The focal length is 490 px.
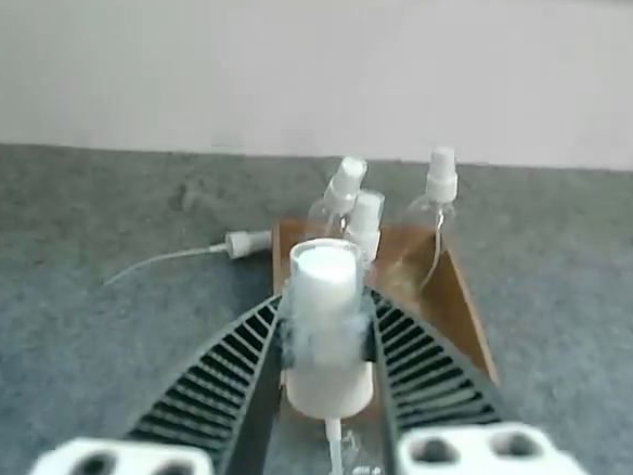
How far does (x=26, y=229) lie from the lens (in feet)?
1.355

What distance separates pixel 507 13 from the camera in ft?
1.524

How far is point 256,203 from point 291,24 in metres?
0.167

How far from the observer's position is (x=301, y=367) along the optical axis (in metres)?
0.123

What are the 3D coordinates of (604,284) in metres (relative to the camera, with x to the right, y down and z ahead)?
(0.274, 0.045, 0.471)

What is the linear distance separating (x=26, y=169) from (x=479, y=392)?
0.486m

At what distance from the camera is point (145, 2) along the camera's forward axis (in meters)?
0.409

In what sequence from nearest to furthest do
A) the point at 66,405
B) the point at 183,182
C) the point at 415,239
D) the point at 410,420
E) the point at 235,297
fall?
1. the point at 410,420
2. the point at 66,405
3. the point at 235,297
4. the point at 415,239
5. the point at 183,182

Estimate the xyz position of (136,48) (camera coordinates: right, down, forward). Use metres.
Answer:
(-0.161, -0.169, 0.436)

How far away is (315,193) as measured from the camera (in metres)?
0.498

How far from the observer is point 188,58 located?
0.450 meters

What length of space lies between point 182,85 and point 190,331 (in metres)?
0.239

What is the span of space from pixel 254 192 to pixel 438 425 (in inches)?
16.43

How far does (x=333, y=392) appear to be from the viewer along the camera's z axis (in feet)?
0.413

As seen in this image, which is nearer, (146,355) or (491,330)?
(146,355)

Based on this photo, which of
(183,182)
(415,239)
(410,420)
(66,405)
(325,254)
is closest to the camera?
(410,420)

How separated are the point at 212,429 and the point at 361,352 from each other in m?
0.046

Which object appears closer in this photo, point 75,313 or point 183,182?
point 75,313

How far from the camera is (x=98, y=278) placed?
0.391 m

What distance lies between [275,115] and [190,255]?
0.179 m

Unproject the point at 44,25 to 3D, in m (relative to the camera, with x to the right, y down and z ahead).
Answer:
(-0.228, -0.178, 0.410)

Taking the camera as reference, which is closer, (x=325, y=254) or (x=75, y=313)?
(x=325, y=254)

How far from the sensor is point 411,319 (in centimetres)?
11.7
